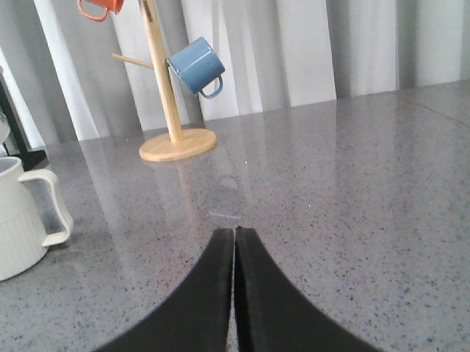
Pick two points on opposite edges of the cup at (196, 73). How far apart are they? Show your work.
Physical span ≈ 6.7 cm
Endpoints: (184, 83), (218, 58)
Span in pixels = √((218 − 184)² + (83 − 58)²) = 42 px
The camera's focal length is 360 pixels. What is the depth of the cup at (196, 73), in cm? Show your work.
Depth = focal length × physical span / span in pixels = 360 × 6.7 / 42 = 57.4 cm
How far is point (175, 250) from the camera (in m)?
0.33
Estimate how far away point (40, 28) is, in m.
0.73
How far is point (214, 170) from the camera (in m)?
0.50
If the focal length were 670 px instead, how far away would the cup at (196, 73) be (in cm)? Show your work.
Depth = focal length × physical span / span in pixels = 670 × 6.7 / 42 = 106.9 cm
